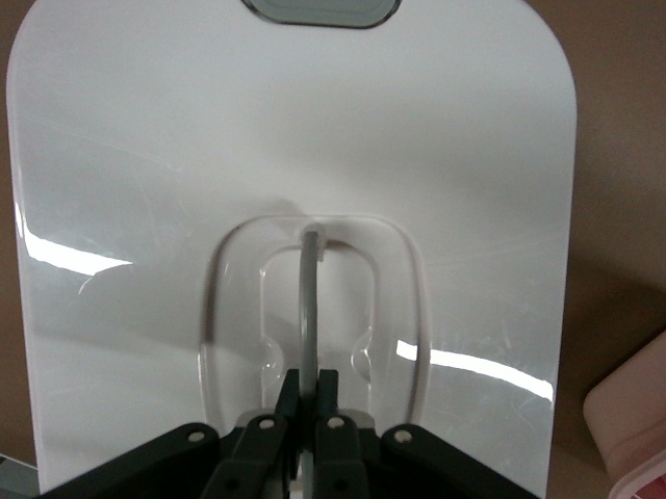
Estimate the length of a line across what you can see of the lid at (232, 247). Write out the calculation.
Actual size ≈ 22.4 cm
Opposite edges: (18, 247), (567, 247)
Size in pixels = 567 - 18 = 549 px
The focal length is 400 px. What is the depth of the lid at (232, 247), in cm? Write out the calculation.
Depth = focal length × actual size / size in pixels = 400 × 22.4 / 549 = 16.3 cm
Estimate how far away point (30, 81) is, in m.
0.148
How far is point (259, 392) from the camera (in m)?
0.172
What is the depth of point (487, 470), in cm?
9.7
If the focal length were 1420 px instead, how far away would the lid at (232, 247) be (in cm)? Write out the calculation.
Depth = focal length × actual size / size in pixels = 1420 × 22.4 / 549 = 57.9 cm
